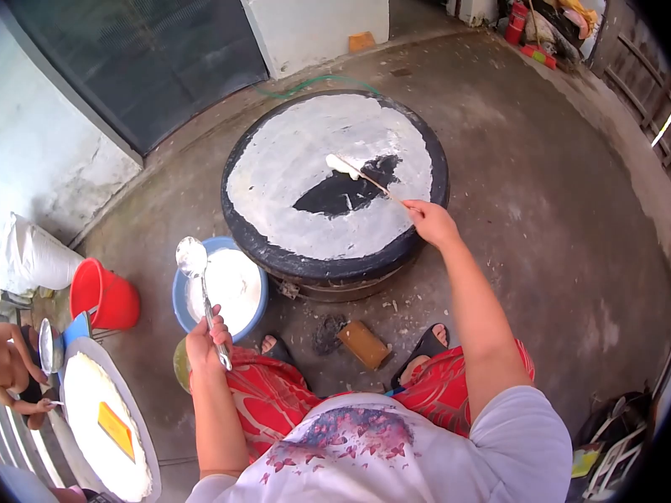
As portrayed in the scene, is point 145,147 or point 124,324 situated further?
point 145,147

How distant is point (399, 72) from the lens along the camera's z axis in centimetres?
111.2

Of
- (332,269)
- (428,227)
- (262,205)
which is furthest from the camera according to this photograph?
(262,205)

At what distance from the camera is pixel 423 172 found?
0.583 metres

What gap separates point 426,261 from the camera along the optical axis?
0.828 meters

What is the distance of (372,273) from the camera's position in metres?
0.539

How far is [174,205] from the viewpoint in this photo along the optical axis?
3.268 feet

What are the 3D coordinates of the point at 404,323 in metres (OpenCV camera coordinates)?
(0.215, 0.225, 0.765)

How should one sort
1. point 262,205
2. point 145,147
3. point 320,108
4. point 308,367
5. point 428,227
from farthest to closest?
point 145,147 → point 308,367 → point 320,108 → point 262,205 → point 428,227

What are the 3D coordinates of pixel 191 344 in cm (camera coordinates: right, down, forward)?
(-22.7, 15.4, 35.1)

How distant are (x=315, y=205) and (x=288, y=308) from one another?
388 millimetres

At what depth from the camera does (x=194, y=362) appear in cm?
33.5

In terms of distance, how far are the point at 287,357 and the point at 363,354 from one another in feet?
0.761

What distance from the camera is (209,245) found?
798 mm

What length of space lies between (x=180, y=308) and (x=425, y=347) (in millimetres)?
776

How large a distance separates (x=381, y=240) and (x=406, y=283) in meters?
0.320

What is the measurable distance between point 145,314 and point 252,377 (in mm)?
771

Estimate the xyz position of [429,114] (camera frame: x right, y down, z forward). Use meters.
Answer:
(0.453, -0.627, 1.024)

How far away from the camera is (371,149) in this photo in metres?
0.607

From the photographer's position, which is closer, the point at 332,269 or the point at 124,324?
the point at 332,269

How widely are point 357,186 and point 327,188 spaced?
0.067m

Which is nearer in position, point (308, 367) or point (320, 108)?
point (320, 108)

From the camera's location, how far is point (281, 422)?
0.390 m
